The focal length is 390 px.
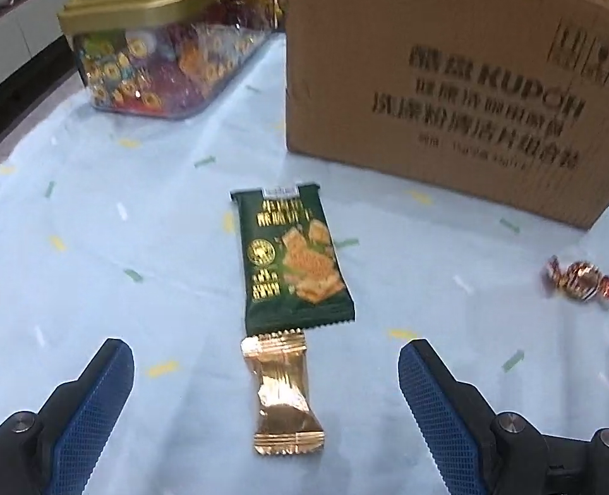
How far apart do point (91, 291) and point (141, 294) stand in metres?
0.030

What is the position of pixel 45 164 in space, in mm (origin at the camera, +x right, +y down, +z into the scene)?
(-198, -64, 247)

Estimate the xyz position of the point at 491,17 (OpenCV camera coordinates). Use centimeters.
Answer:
(9.1, -10.6, 14.5)

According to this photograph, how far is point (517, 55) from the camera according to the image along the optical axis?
15.5 cm

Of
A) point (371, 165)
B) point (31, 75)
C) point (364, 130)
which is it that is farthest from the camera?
point (31, 75)

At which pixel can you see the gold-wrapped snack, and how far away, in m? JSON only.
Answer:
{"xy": [285, 404], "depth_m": 0.154}

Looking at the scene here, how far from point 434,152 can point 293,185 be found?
0.088 m

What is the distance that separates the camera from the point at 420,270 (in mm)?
206

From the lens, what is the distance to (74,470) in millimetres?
63

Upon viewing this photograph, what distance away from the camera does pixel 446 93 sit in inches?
7.35

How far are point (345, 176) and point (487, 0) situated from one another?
14.0cm

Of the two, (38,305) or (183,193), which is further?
(183,193)

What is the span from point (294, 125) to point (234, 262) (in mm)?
95

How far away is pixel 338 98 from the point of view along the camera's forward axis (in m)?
0.210

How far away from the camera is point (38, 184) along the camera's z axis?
0.770 ft

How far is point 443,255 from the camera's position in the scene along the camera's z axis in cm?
21.3

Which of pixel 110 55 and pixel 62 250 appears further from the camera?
pixel 110 55

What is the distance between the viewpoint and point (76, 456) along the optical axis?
2.60 inches
